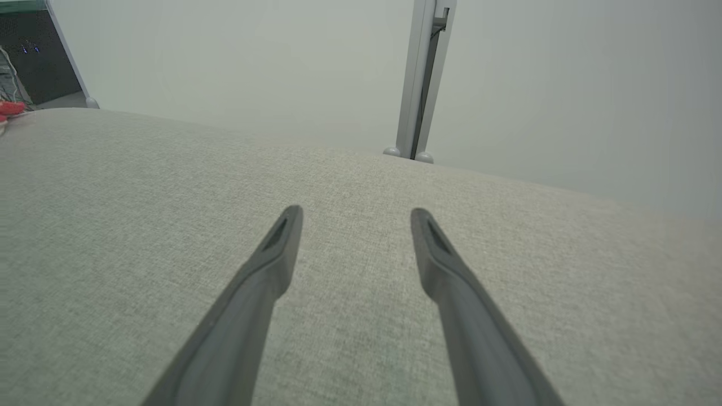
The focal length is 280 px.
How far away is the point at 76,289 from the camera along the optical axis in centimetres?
14.0

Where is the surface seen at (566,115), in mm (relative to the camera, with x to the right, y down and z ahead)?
(352, -143, 458)

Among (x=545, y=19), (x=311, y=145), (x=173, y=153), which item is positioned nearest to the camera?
(x=173, y=153)

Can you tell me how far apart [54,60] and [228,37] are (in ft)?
5.658

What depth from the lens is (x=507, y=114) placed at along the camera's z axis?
0.488m

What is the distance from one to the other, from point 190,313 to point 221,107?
26.18 inches

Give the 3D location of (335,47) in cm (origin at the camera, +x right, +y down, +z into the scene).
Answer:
(-4.5, -28.8, 51.7)

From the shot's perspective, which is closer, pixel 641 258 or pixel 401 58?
pixel 641 258

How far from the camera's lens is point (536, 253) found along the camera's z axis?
18.2 centimetres

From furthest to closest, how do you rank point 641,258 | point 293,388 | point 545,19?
point 545,19
point 641,258
point 293,388

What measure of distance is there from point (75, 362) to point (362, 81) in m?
0.537

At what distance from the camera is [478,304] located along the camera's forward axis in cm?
6.6

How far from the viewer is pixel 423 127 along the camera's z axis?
55.2 centimetres

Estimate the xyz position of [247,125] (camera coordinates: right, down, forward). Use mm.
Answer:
(-276, -184, 679)

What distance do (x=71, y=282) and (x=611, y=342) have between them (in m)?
0.284

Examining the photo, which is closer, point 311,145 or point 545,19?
point 311,145

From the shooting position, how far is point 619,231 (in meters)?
0.212

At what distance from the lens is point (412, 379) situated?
11.5cm

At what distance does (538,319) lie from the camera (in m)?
0.141

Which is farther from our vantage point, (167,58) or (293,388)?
(167,58)

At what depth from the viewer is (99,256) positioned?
158 millimetres

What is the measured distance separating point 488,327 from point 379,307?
86 mm

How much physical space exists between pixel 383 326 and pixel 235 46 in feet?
2.137
